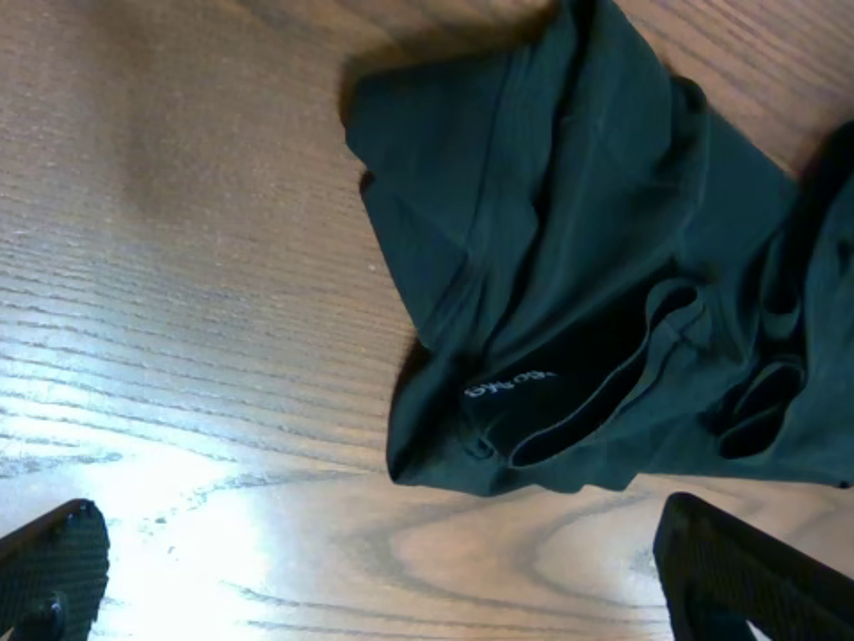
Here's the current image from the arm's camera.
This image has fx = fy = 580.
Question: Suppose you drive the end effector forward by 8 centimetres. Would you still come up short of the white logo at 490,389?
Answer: Yes

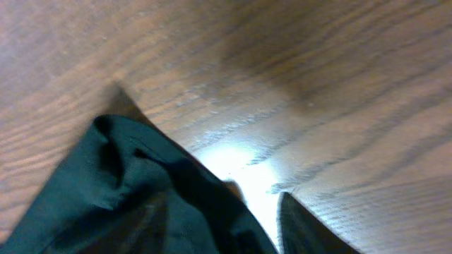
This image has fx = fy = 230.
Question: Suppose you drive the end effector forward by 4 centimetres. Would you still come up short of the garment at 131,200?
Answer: Yes

